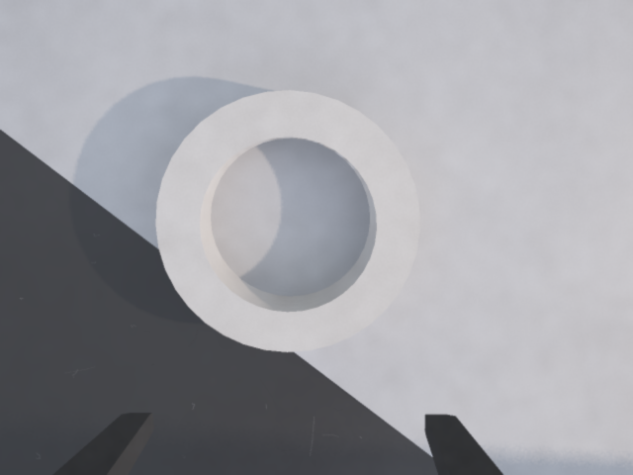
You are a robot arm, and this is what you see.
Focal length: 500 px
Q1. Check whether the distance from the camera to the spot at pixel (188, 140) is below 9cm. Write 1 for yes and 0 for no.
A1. 0

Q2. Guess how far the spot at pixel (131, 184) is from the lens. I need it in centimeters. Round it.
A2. Roughly 23cm from the viewpoint.

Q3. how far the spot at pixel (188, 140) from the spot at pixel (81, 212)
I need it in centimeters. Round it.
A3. Around 7cm.

